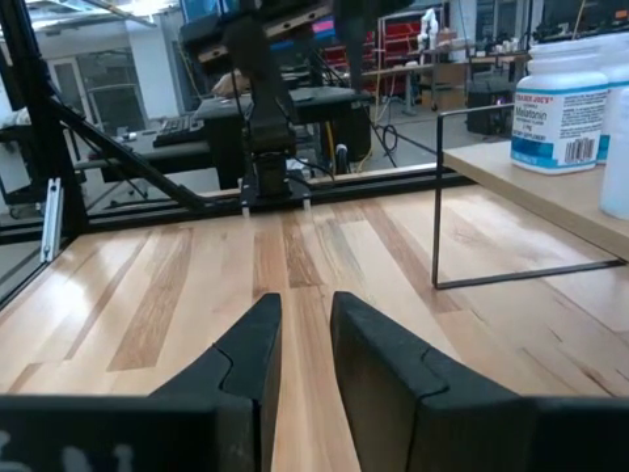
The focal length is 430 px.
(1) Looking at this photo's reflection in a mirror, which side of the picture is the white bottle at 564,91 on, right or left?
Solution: left
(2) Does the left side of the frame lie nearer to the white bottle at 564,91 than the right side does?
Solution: no
